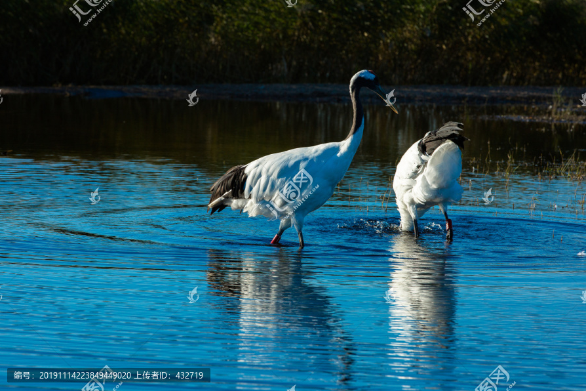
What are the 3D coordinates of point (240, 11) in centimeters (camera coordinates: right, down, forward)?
(-191, -666, 5716)

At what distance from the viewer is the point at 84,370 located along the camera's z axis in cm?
884

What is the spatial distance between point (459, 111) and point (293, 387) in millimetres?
40157

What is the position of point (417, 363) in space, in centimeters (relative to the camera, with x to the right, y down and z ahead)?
(73, 99, 931)

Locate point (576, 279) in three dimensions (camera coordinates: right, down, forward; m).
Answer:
(2.42, 0.72, 13.47)

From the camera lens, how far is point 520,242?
16.2 m

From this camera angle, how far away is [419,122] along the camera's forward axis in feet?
136

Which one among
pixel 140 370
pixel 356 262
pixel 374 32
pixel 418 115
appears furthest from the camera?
pixel 374 32

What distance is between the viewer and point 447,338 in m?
10.2

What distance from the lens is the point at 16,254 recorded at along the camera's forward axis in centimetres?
1408

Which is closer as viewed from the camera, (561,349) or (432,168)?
(561,349)

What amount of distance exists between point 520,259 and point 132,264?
12.2 ft

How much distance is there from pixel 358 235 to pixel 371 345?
6710 millimetres

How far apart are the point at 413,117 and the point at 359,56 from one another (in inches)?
497

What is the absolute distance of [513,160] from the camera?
87.4ft

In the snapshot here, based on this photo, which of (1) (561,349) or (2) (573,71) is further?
(2) (573,71)

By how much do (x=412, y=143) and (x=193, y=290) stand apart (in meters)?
20.3

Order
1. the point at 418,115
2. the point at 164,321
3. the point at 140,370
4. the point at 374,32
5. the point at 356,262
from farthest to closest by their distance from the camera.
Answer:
the point at 374,32 → the point at 418,115 → the point at 356,262 → the point at 164,321 → the point at 140,370

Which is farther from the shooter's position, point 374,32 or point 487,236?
point 374,32

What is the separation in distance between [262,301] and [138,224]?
5.30 m

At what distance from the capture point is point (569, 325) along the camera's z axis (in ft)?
36.0

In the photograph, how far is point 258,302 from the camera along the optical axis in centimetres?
1168

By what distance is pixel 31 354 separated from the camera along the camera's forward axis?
9.27m
